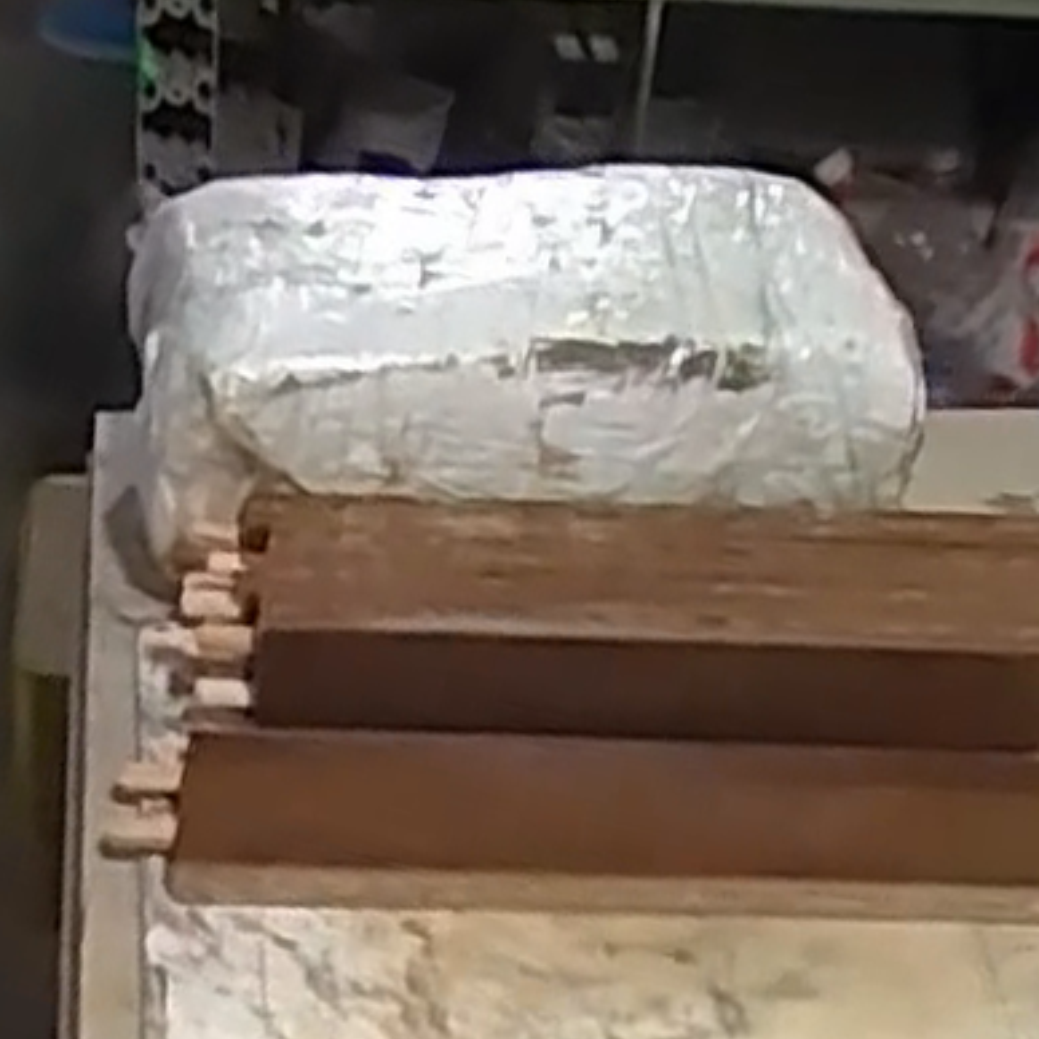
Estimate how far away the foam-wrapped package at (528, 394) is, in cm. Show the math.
Edge pixels: (138, 384), (909, 316)
Actual size ~ 25.4 cm
Size in pixels = sqrt((909 - 138)**2 + (384 - 316)**2) = 774 px
Focal length ~ 1870 px
Distance = focal length * actual size / size in pixels = 1870 * 25.4 / 774 = 61.4 cm
